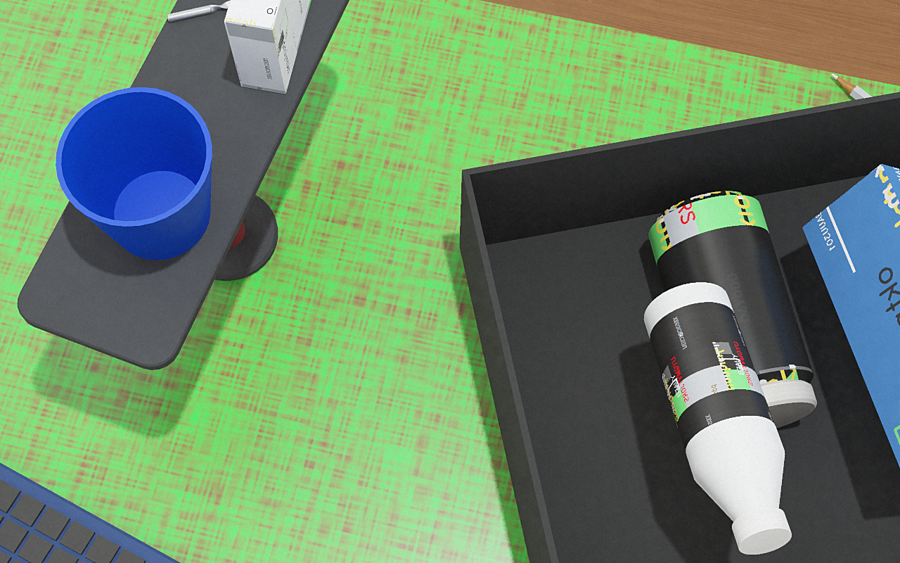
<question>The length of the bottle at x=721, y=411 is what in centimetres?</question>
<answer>I'd put the bottle at x=721, y=411 at 16.7 cm.</answer>
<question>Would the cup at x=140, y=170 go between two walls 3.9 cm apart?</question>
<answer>No</answer>
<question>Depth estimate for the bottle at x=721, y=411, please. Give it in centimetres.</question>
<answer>Estimated at 78.0 cm.</answer>
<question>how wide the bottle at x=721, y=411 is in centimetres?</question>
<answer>I'd put it at 5.2 cm.</answer>
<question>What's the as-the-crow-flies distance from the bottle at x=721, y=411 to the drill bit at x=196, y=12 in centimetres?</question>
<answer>Straight line: 40.0 cm.</answer>
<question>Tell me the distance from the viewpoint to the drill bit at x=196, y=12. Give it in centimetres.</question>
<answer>Roughly 85.4 cm from the viewpoint.</answer>
